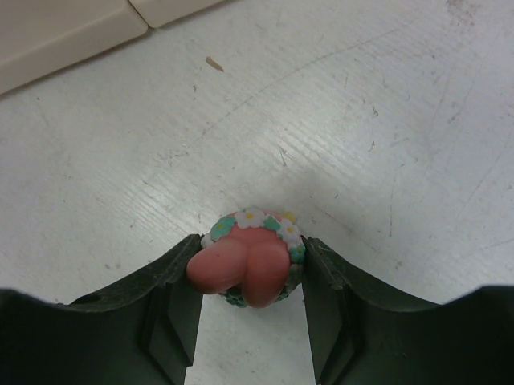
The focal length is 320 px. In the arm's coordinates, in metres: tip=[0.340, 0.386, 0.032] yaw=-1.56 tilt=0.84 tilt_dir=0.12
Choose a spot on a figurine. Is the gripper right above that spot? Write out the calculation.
Figurine: pixel (249, 262)
Where the gripper would land: (249, 231)
Gap right in the picture ≈ 0.005 m
Gap up in the picture ≈ -0.006 m
Picture right, in the arm's axes = (cos(yaw), sin(yaw)) = (cos(-1.56), sin(-1.56)) = (0.011, -1.000)
Picture up, in the arm's axes = (-sin(yaw), cos(yaw)) = (1.000, 0.011)
Move = gap right * picture right + gap up * picture up = 0.005 * (0.011, -1.000) + (-0.006) * (1.000, 0.011) = (-0.006, -0.005) m
New position = tip + move = (0.340, 0.386) + (-0.006, -0.005) = (0.334, 0.381) m
Distance to move = sqrt((-0.006)^2 + (-0.005)^2) = 0.008 m
Lined up (within 0.02 m)? 0.008 < 0.02, so yes
